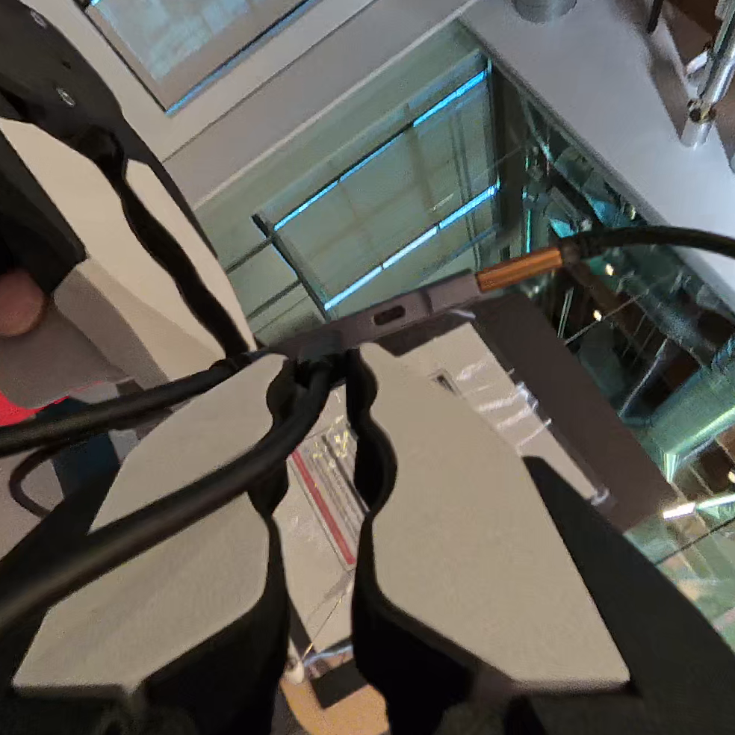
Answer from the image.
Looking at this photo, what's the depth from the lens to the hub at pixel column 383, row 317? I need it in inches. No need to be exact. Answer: Depth: 6 in.
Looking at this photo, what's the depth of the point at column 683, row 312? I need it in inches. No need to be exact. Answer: Depth: 172 in.
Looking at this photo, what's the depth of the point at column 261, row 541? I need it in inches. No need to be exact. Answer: Depth: 3 in.
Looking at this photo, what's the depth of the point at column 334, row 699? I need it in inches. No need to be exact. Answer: Depth: 18 in.
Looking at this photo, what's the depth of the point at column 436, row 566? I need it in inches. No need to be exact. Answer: Depth: 3 in.
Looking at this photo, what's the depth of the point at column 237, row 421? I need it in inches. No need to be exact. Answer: Depth: 4 in.
